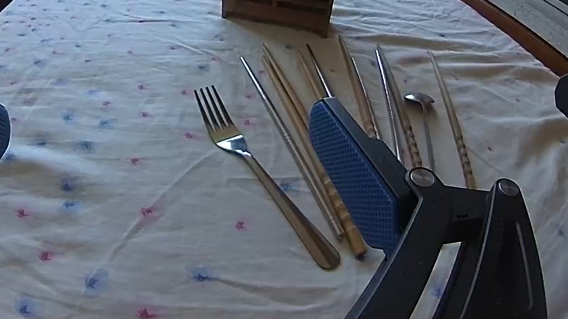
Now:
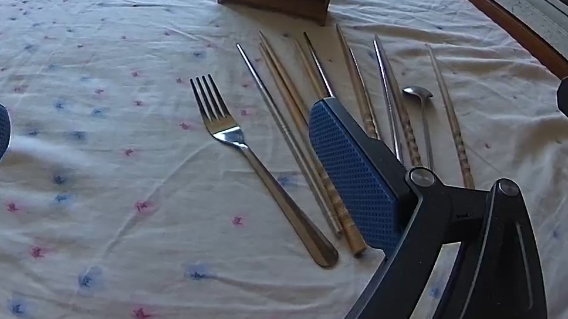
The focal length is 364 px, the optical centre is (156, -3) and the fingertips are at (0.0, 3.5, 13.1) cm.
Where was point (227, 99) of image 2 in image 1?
[231, 110]
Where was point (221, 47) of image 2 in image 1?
[225, 60]
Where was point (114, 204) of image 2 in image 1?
[120, 210]
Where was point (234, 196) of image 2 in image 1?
[237, 202]
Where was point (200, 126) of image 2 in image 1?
[205, 135]
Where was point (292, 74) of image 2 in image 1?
[295, 84]
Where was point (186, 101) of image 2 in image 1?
[191, 112]
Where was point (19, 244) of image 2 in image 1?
[28, 247]
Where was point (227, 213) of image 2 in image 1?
[230, 218]
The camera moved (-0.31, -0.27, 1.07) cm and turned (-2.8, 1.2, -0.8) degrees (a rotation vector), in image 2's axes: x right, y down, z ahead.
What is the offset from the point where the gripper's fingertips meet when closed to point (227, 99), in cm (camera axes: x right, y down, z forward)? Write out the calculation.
Same point in image 1: (231, 110)
Lens distortion: small
Corrected for the turn = (231, 110) rotated by (2.8, -1.2, 0.8) degrees = (221, 91)
Parallax in y = 91 - 99 = -8 px, too small to triangulate
Estimated depth ≈ 28.2 cm
Right of the camera ≈ 5.8 cm
Down from the camera ≈ 8.3 cm
Offset = (right, down, depth) - fingertips = (5.8, 8.3, 28.2) - (0.0, 3.5, 13.1) = (5.8, 4.8, 15.1) cm
Would the fingertips close on that exact spot? no
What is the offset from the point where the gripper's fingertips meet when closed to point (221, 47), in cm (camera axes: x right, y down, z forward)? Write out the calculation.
Same point in image 1: (225, 60)
Lens distortion: small
Corrected for the turn = (225, 60) rotated by (2.8, -1.2, 0.8) degrees = (216, 43)
Parallax in x = 216 - 221 = -5 px, too small to triangulate
Estimated depth ≈ 35.8 cm
Right of the camera = (x - centre x) × depth / focal length = (221 - 156) × 35.8 / 364 = 6.4 cm
Down from the camera = (y - centre y) × depth / focal length = (47 - (-3)) × 35.8 / 364 = 4.9 cm
Offset = (right, down, depth) - fingertips = (6.4, 4.9, 35.8) - (0.0, 3.5, 13.1) = (6.4, 1.4, 22.7) cm
Would the fingertips close on that exact spot? no
